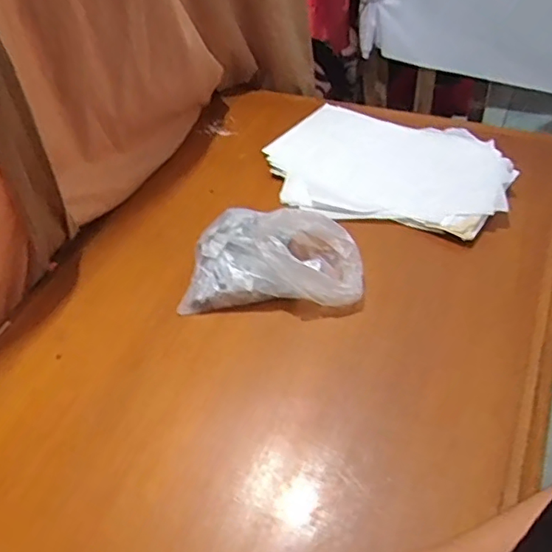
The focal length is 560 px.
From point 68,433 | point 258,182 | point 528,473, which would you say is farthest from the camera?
point 258,182

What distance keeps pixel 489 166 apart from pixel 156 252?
621 millimetres

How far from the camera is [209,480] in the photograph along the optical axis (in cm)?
67.4

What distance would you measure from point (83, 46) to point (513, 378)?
78.6 centimetres

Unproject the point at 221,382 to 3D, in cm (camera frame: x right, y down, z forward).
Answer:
(-7.6, 14.8, 77.5)

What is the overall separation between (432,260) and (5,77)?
0.65m

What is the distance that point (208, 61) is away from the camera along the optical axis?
1.08 meters

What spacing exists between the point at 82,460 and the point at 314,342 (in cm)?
34.6

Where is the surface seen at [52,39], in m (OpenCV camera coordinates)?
(-0.324, -0.343, 0.809)

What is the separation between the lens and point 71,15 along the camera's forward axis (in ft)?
2.64

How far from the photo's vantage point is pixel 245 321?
843 millimetres

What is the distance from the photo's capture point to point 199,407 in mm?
747

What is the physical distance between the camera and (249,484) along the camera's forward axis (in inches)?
26.17

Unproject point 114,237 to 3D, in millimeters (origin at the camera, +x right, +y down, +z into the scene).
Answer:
(-295, -71, 1021)

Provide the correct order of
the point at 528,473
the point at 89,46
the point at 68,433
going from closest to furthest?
the point at 528,473 → the point at 68,433 → the point at 89,46

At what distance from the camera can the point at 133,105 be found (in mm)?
968

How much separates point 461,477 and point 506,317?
259 mm

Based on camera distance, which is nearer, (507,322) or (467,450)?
(467,450)

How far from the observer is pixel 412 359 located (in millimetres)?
786

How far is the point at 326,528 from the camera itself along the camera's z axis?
0.63 m

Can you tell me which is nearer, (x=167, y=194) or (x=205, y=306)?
(x=205, y=306)

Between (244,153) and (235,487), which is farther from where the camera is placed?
(244,153)

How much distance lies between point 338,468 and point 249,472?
108mm
